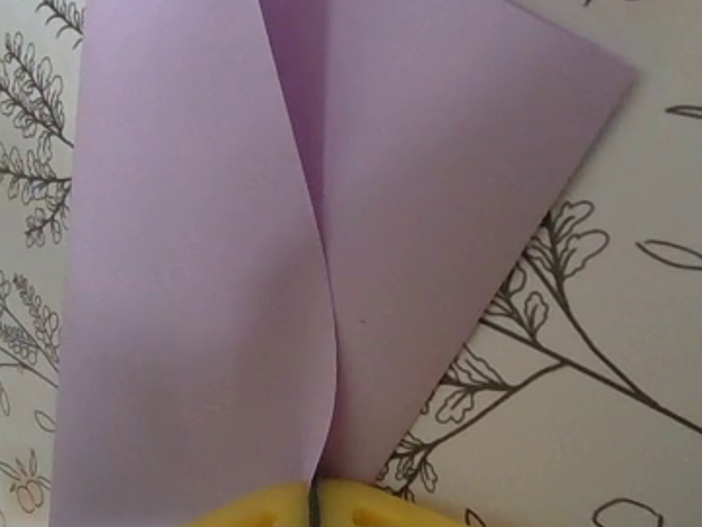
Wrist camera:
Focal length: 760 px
Relative to the camera, the point at <20, 384> sits at a depth of 131 mm.
Looking at the point at <216, 459> and the point at <526, 345>, the camera sits closer to the point at <526, 345>.
The camera's distance to the point at <496, 395> comes out to 81 mm.
The point at <555, 298> has a depth from the camera of 76 mm.
